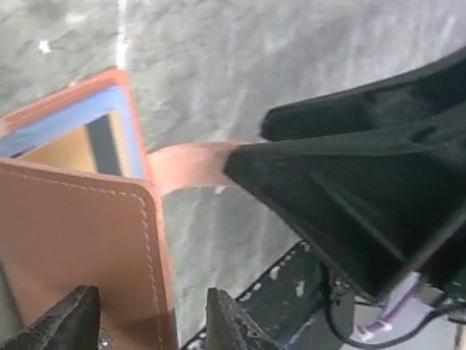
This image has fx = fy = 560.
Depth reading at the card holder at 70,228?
153 millimetres

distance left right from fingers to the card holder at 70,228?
30 millimetres to the left

